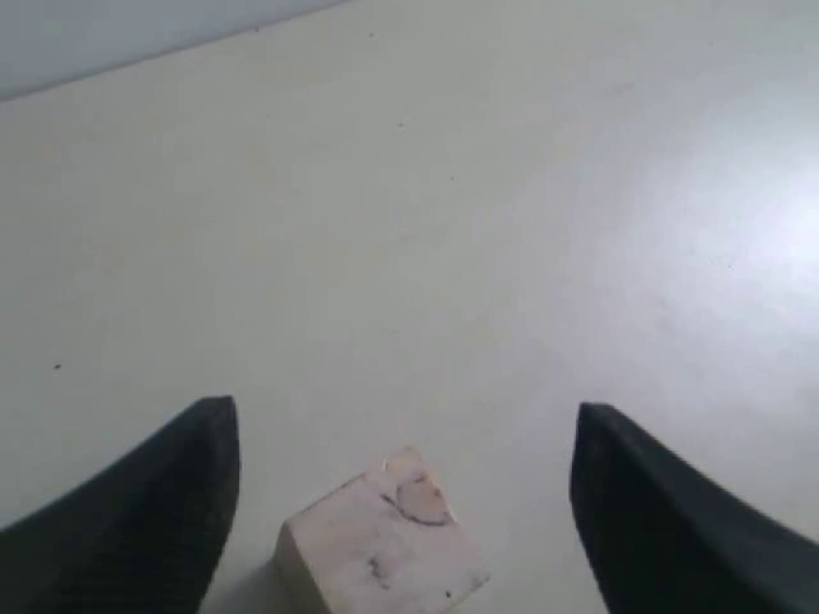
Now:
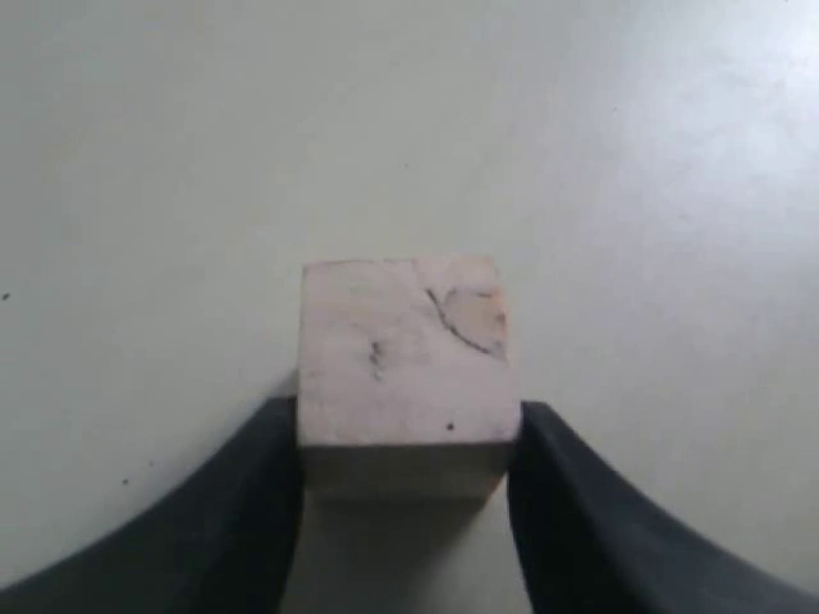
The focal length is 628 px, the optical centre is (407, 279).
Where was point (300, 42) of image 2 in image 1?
[337, 211]
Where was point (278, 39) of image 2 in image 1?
[321, 203]
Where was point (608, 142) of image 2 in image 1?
[555, 368]
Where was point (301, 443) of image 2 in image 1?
on the gripper
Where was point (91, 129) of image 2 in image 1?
[152, 249]
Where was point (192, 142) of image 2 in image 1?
[229, 281]
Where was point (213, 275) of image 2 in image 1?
hidden
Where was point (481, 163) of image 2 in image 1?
[451, 360]
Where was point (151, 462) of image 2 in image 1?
hidden
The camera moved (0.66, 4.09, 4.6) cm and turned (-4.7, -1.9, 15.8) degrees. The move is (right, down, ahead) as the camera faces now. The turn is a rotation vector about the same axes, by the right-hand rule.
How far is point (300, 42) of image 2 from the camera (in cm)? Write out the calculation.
Same point in image 1: (337, 211)
Lens distortion: small
Without the rotation = (337, 211) rotated by (4.7, 1.9, -15.8) degrees = (334, 178)
Shift in y = 178 - 42 = 136 px
Pixels from centre = 178 - 279 = -101 px
Depth = (focal length · move down - pixels from centre · move ahead) / shift = (628 · 4.09 - (-101) · 4.6) / 136 = (2568.52 - (-464.6)) / 136 = 3033.12 / 136 = 22.3 cm
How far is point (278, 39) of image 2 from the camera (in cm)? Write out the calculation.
Same point in image 1: (321, 203)
Lens distortion: small
Without the rotation = (321, 203) rotated by (4.7, 1.9, -15.8) degrees = (316, 175)
Shift in y = 175 - 39 = 136 px
Pixels from centre = 175 - 279 = -104 px
Depth = (focal length · move down - pixels from centre · move ahead) / shift = (628 · 4.09 - (-104) · 4.6) / 136 = (2568.52 - (-478.4)) / 136 = 3046.92 / 136 = 22.4 cm
